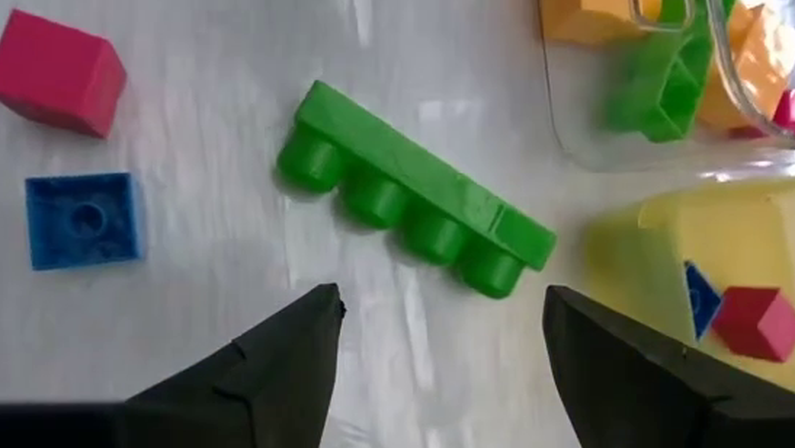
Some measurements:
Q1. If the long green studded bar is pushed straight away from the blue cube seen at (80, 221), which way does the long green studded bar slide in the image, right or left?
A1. right

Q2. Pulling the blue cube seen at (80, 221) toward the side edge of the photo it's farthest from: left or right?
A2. right

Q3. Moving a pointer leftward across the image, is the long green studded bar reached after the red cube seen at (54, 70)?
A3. no

